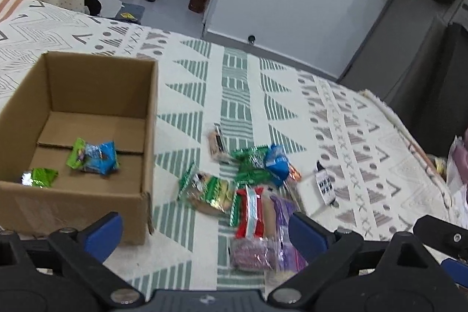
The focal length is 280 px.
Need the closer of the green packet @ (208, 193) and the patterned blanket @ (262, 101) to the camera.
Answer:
green packet
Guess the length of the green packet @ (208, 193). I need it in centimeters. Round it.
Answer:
7
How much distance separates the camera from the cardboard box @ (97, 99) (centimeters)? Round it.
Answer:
35
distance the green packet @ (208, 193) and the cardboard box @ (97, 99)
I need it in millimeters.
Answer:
193
